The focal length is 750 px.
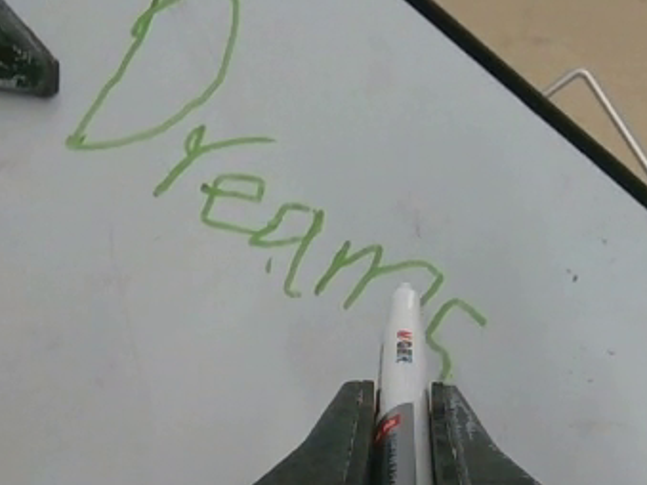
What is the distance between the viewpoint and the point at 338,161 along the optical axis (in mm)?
255

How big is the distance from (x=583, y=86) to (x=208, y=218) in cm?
34.2

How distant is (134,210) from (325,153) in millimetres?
74

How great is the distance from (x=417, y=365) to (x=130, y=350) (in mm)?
168

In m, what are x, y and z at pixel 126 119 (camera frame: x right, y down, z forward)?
(-0.067, -0.042, 0.275)

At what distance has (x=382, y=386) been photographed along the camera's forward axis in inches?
5.51

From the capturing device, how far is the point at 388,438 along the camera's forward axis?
0.386 ft

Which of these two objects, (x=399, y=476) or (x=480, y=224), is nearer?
(x=399, y=476)

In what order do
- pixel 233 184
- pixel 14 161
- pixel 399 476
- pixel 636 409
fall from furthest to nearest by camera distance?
pixel 14 161 → pixel 233 184 → pixel 636 409 → pixel 399 476

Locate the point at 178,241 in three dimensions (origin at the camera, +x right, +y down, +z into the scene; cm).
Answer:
(-5.1, 0.0, 27.7)

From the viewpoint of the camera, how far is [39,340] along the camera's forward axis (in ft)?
0.983

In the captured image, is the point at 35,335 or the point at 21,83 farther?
the point at 35,335

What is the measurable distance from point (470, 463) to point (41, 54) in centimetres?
23.1

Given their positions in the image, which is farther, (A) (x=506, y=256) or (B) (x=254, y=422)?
(B) (x=254, y=422)

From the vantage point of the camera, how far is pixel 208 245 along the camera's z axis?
0.897ft

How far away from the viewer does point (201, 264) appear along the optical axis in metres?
0.275

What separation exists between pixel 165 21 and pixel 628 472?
21.9 cm

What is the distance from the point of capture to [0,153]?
29.1 centimetres

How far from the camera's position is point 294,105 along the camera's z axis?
25.6cm

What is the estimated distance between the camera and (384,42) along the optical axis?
0.804ft

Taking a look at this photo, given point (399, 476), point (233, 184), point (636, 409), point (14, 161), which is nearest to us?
point (399, 476)

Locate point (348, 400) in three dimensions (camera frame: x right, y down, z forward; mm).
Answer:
(4, 27, 128)
